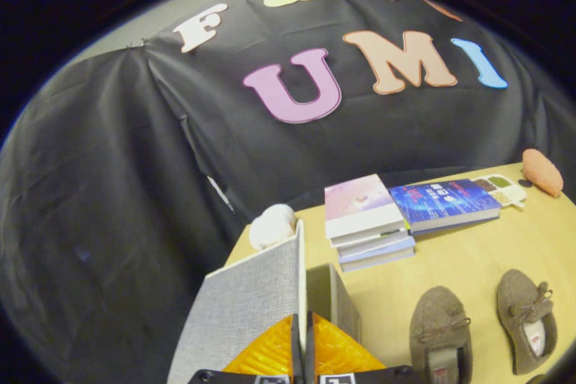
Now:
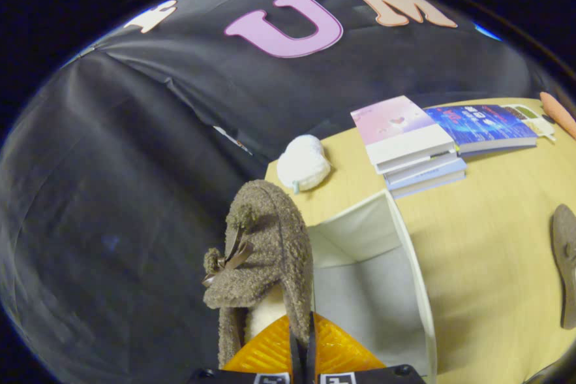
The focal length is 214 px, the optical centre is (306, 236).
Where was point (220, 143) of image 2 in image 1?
[208, 194]
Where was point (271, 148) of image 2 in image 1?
[251, 210]
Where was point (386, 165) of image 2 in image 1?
[339, 240]
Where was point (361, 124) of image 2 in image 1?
[329, 200]
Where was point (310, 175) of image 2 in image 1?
[276, 241]
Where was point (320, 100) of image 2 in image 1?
[305, 172]
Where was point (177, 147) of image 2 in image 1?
[171, 187]
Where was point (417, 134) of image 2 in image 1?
[373, 213]
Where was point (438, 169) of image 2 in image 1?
[387, 247]
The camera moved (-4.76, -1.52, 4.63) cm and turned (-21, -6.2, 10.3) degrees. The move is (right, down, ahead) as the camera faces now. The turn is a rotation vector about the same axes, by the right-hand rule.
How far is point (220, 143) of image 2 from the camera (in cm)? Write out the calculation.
In image 1: (208, 194)
Lens distortion: too large to triangulate
Estimated depth ≈ 68.0 cm
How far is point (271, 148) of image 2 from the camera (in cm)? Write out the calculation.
In image 1: (251, 210)
Lens distortion: too large to triangulate
Estimated depth ≈ 80.0 cm
